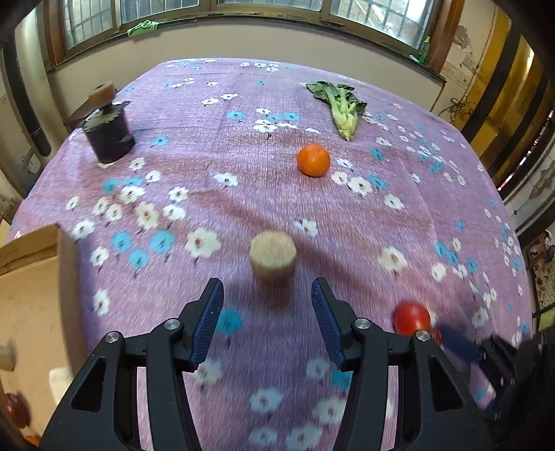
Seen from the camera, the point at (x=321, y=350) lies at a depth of 5.0 in.
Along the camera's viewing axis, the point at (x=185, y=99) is 11.1 in out.
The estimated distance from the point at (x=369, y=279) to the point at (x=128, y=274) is 7.5 in.
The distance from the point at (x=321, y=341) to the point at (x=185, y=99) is 14.3 in.
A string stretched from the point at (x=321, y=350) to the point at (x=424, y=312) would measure 3.3 in.
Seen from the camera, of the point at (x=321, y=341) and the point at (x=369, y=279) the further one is the point at (x=369, y=279).
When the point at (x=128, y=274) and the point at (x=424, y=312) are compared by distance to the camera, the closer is the point at (x=424, y=312).
